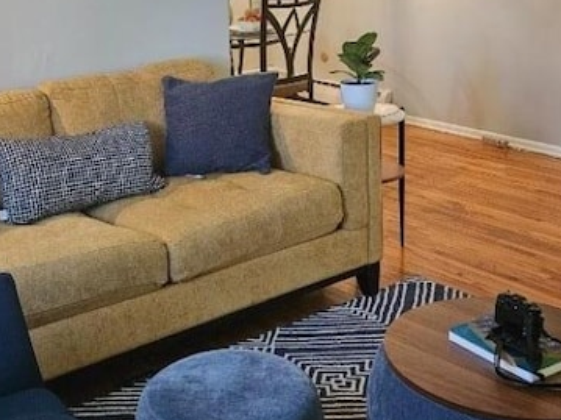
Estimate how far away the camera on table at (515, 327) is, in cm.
186.2
